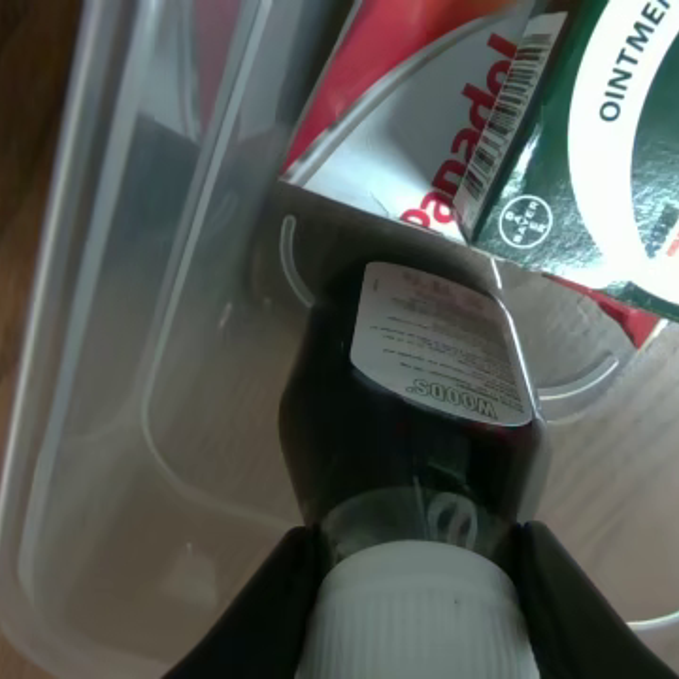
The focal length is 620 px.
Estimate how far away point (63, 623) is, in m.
0.230
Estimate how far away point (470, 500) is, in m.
0.089
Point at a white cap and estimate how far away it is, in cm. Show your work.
Position in the image: (419, 613)
Endpoints: (315, 610), (519, 610)
Apparent size = 519 - 315 = 204 px
Actual size ≈ 2.5 cm
Depth = focal length · actual size / apparent size = 620 · 2.5 / 204 = 7.6 cm
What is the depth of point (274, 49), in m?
0.135
